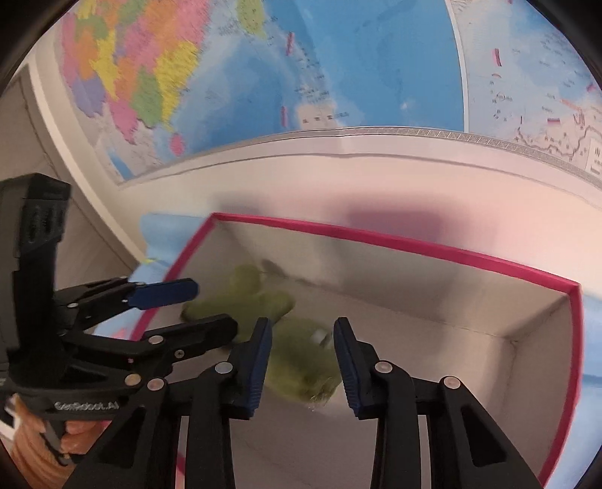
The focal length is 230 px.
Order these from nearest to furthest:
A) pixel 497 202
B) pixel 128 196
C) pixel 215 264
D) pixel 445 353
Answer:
pixel 497 202 < pixel 445 353 < pixel 215 264 < pixel 128 196

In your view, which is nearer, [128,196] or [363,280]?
[363,280]

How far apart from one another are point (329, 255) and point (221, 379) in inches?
4.39

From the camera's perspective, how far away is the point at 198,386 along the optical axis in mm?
64

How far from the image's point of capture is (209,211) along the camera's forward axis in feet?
0.980

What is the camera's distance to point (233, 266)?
0.755 ft

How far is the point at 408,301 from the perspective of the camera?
0.517 feet

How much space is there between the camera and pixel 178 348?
93 mm

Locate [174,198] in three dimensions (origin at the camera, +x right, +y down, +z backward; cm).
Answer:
(-21.2, -11.0, -33.1)

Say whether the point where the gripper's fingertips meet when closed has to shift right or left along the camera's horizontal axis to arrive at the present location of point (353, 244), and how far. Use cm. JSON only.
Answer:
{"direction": "right", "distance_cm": 3.0}

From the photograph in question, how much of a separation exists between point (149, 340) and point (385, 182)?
16.4cm

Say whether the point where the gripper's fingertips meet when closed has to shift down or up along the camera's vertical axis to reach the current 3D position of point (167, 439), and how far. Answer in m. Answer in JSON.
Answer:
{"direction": "down", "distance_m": 0.018}

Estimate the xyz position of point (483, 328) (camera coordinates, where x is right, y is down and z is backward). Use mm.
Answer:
(138, 49, -133)

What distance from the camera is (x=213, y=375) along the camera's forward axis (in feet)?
0.233

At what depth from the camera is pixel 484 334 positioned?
0.138 meters

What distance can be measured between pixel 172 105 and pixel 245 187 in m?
0.123

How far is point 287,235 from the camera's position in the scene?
16.7 centimetres

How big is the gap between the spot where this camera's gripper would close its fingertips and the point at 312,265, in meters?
0.066

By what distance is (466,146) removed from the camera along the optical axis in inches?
3.58

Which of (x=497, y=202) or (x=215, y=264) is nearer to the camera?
(x=497, y=202)

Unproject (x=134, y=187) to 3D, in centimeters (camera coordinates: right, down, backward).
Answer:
(-38.5, -17.7, -40.5)

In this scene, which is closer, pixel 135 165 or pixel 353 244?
pixel 353 244

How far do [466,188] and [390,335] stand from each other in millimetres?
123

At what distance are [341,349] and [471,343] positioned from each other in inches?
5.05

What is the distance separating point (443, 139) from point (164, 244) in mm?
468

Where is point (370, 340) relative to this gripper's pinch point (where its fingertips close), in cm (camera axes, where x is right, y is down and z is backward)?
(5.3, 2.5, -4.5)

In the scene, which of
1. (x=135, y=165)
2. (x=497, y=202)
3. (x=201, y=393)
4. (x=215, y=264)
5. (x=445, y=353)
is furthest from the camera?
(x=135, y=165)
